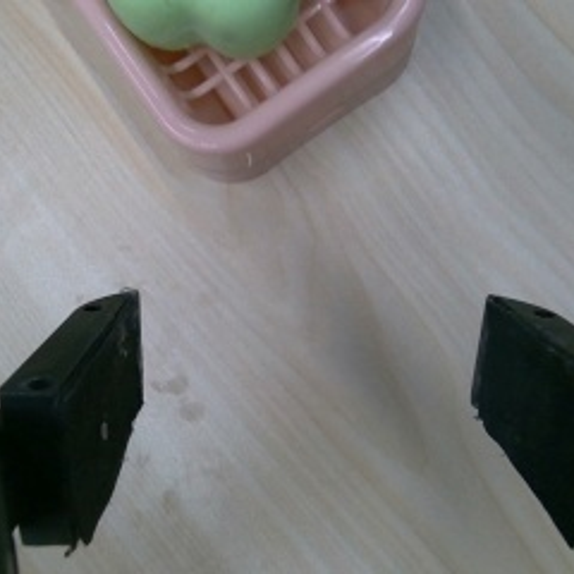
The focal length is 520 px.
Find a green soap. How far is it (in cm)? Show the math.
Position in the image: (242, 27)
Endpoints: (130, 29), (290, 29)
Size in the image = 290 − 130 = 160 px
Physical size ≈ 4.3 cm
Depth = focal length × physical size ÷ size in the image = 520 × 4.3 ÷ 160 = 14.0 cm
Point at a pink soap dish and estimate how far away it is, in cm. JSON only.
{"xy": [237, 111], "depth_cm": 15.6}
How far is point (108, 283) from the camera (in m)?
0.18
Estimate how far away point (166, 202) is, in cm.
17.8
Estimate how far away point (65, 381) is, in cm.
6.7
